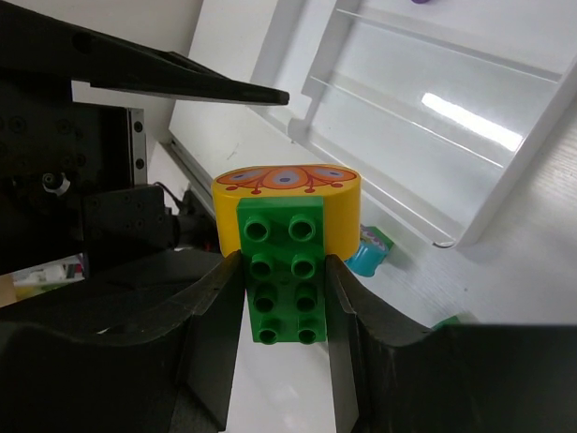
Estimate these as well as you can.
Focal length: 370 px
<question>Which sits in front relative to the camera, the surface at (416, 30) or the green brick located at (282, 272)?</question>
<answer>the green brick located at (282, 272)</answer>
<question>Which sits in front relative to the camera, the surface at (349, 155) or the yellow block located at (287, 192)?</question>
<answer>the yellow block located at (287, 192)</answer>
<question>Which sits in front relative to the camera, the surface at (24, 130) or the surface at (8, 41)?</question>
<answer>the surface at (8, 41)</answer>
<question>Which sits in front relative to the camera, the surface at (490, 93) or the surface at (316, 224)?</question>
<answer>the surface at (316, 224)</answer>
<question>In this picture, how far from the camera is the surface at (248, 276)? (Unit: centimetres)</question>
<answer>~14.2 cm</answer>
